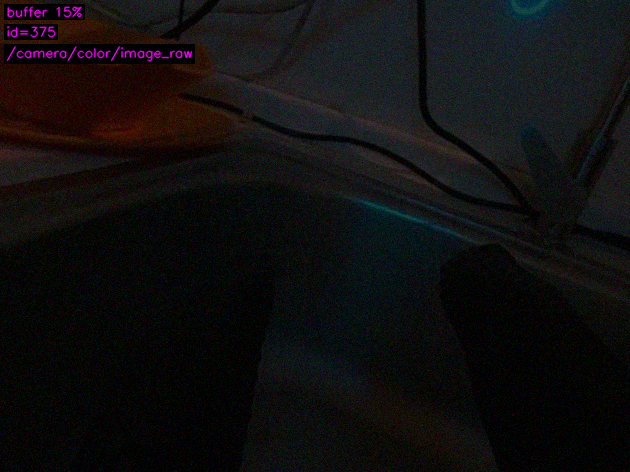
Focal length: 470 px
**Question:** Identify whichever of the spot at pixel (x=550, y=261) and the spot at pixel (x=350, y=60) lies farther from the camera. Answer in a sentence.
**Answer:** The spot at pixel (x=350, y=60) is deeper.

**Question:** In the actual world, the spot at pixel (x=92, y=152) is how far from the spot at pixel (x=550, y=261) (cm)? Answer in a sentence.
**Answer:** I'd say 31.3 centimeters.

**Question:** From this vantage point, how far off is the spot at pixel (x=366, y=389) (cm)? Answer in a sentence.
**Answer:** It's 38.4 centimeters away.

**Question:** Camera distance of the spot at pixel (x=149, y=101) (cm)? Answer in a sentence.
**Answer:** The depth is 30.5 centimeters.

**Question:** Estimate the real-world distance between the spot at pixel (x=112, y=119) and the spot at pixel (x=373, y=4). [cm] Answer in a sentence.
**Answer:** I get 23.5 centimeters.

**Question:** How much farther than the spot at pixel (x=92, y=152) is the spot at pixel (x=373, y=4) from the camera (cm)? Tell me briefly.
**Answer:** 10.8 centimeters, approximately.

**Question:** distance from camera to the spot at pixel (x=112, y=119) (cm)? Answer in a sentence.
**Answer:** The camera is 30.8 centimeters from the spot at pixel (x=112, y=119).

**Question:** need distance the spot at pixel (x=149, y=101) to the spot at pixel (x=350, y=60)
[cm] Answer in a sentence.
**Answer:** I get 19.4 centimeters.

